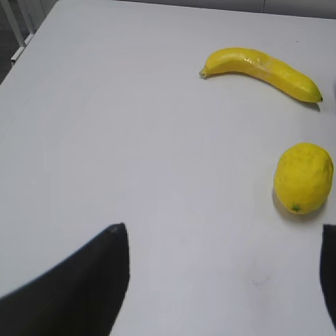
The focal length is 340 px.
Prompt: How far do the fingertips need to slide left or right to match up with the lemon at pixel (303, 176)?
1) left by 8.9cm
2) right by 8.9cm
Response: 2) right by 8.9cm

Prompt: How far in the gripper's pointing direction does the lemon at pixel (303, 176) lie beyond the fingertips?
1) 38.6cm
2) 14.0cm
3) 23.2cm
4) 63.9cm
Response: 3) 23.2cm

